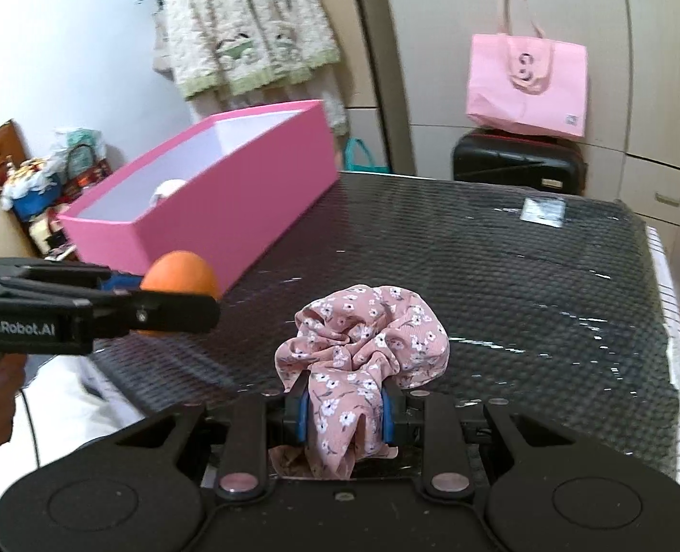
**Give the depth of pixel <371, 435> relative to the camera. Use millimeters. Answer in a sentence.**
Relative to the camera, pixel <371, 435> sits at a depth of 107mm.

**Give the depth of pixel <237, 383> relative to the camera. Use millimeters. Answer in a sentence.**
Relative to the camera, pixel <237, 383> sits at a depth of 237mm.

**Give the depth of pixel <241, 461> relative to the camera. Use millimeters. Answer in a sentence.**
Relative to the camera, pixel <241, 461> sits at a depth of 62mm.

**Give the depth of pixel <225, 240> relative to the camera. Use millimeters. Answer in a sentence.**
Relative to the camera, pixel <225, 240> sits at a depth of 310mm.

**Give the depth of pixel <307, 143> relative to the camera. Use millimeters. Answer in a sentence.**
Relative to the camera, pixel <307, 143> sits at a depth of 389mm.

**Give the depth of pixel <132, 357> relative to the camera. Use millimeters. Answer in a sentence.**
Relative to the camera, pixel <132, 357> sits at a depth of 276mm.

